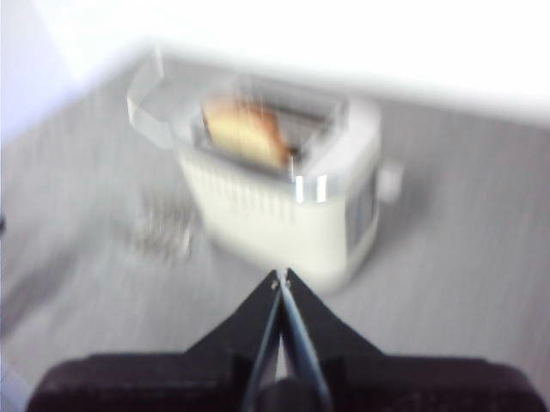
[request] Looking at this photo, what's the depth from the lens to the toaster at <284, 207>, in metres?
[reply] 0.418
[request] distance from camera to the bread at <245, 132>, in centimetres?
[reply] 44.1
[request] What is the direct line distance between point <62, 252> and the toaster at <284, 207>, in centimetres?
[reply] 41.3
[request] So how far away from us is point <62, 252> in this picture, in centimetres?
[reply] 62.1
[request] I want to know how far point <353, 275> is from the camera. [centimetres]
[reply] 51.5
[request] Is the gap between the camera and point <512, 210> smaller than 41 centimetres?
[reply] Nope
